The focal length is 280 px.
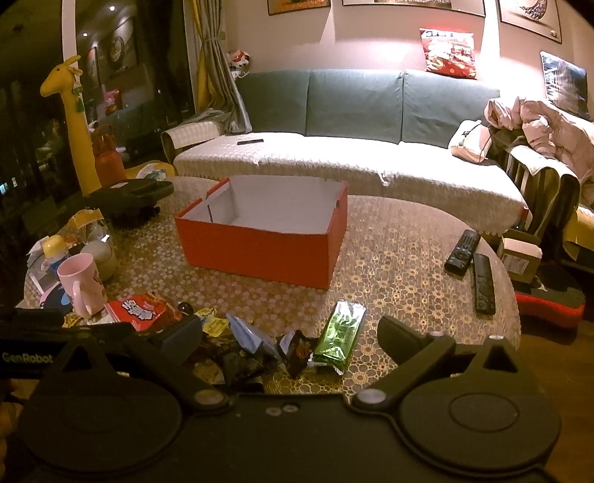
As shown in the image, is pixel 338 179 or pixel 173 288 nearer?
pixel 173 288

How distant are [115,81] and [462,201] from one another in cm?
387.6

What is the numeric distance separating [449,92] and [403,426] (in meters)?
1.75

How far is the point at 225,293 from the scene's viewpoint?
0.45 meters

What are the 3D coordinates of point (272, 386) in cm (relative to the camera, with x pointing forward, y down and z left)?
(30.4, 16.0, 2.3)

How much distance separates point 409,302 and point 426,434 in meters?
0.39

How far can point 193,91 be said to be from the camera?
1805 mm

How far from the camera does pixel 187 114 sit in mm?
1996

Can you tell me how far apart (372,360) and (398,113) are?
1533 mm

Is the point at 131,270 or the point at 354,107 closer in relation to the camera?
the point at 131,270

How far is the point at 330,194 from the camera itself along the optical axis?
0.55 m

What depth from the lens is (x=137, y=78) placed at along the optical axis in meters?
2.31

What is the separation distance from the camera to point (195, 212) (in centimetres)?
50.4

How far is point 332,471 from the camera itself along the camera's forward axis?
0.04 metres

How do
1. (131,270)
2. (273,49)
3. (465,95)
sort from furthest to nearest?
(273,49) > (465,95) > (131,270)

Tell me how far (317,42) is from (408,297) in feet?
6.20

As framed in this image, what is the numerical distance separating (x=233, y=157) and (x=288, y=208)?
91.5 cm

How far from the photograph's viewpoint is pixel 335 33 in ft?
4.69

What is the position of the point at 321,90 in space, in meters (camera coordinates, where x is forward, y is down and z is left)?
(1.550, -1.036, -0.193)

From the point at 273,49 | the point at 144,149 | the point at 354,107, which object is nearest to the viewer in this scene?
the point at 354,107

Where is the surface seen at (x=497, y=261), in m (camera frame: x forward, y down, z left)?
(0.451, 0.017, -0.420)

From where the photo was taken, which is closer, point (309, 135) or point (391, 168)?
point (391, 168)

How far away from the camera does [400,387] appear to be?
0.06 m
